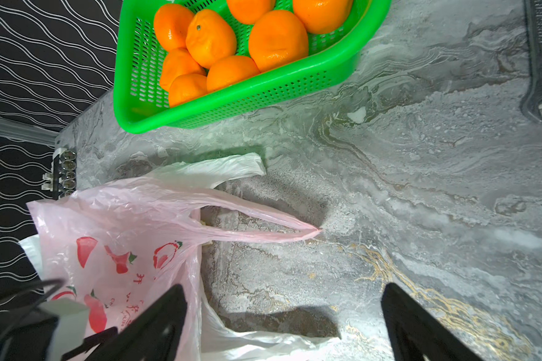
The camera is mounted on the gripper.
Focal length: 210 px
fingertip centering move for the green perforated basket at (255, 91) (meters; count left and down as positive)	[+0.033, -0.069]
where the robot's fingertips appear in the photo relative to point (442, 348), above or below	above
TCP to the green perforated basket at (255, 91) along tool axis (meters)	0.162
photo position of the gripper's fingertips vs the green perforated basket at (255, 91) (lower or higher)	lower
